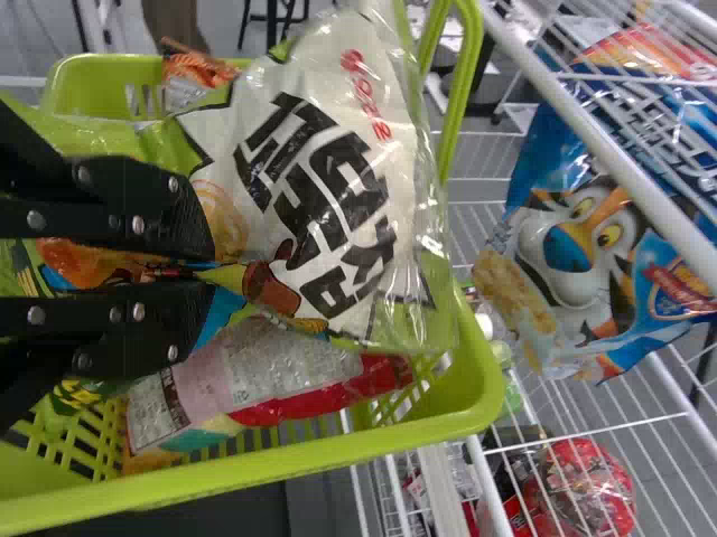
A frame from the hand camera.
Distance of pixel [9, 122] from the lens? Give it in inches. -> 3.6
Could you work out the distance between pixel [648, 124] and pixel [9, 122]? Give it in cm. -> 43.2
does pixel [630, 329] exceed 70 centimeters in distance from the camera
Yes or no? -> no
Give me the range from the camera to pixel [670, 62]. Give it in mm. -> 394
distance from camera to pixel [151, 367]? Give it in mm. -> 130
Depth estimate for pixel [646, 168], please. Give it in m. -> 0.366
